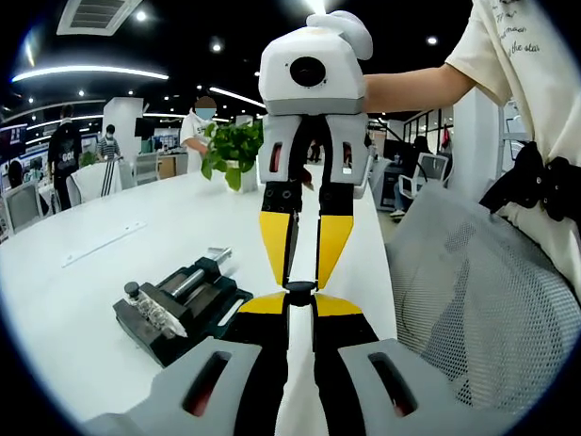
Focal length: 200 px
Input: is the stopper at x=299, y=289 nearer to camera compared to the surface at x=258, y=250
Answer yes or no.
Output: yes
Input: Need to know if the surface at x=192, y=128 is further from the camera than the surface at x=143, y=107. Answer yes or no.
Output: no
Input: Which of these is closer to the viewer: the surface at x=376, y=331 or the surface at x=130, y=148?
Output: the surface at x=376, y=331
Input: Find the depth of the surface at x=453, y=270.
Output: about 0.195 m
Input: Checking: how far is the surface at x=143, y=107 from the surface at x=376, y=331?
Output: about 6.104 m
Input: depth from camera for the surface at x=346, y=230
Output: about 0.117 m
